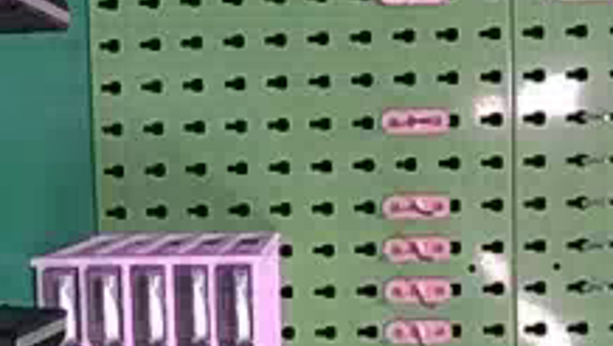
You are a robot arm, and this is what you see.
Q1. How far is the spot at pixel 251,187 from me, looking through this camera?
Options: 33.2 centimetres | 71.8 centimetres
A1. 71.8 centimetres

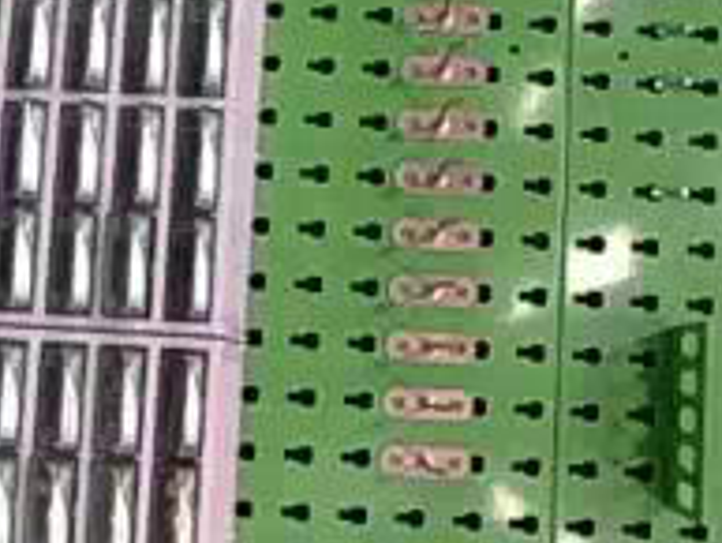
Q2. How far is the spot at pixel 327,451 from me, looking through this camera?
Options: 69.5 centimetres | 104.1 centimetres
A2. 69.5 centimetres

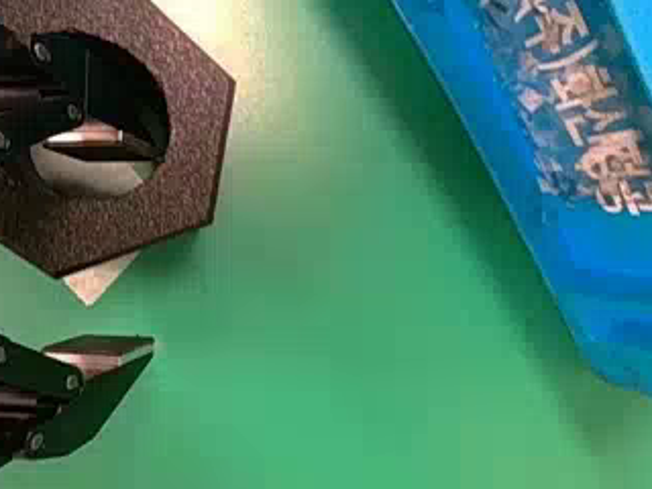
Q3. How far is the spot at pixel 430,84 from me, looking through this camera?
Options: 23.6 centimetres | 14.5 centimetres | 9.0 centimetres | 5.5 centimetres
A3. 23.6 centimetres

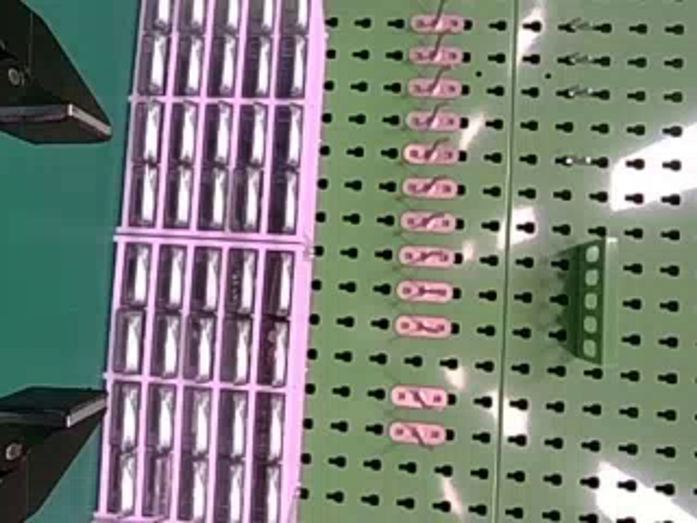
Q4. How far is the spot at pixel 286,142 from me, looking through this camera?
Options: 54.7 centimetres | 80.2 centimetres | 37.2 centimetres
A4. 54.7 centimetres

